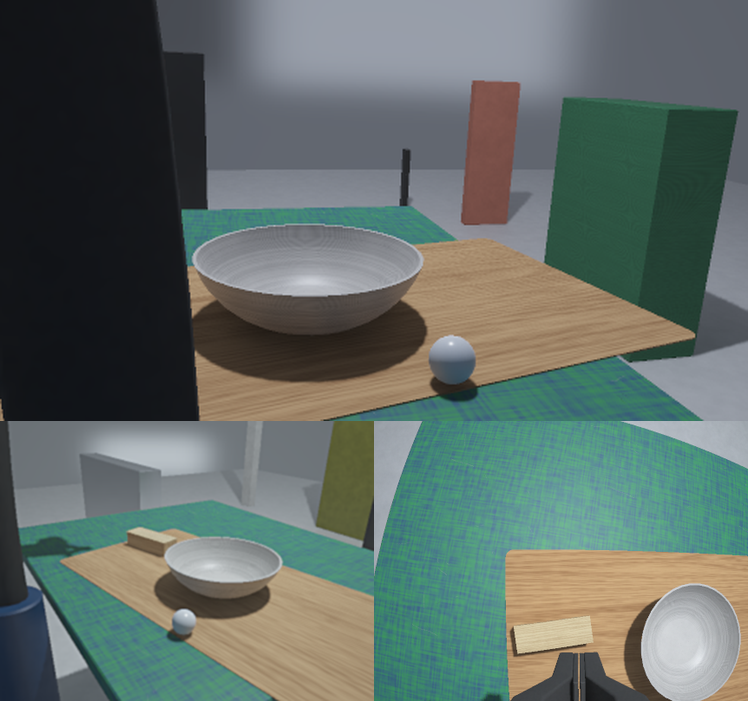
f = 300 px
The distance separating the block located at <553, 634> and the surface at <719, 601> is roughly 283 mm.
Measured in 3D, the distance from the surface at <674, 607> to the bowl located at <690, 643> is 74 mm.
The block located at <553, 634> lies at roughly 418 mm from the camera.
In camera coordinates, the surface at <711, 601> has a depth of 459 mm.
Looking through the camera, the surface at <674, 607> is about 471 mm away.
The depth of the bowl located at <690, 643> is 472 mm.
